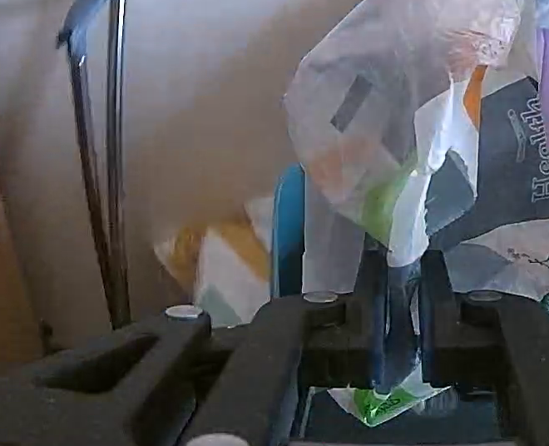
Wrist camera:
pixel (200,91) camera distance - 69 cm
pixel (240,302) camera distance - 69 cm
pixel (262,268) camera distance - 73 cm
pixel (246,395) camera distance - 7 cm
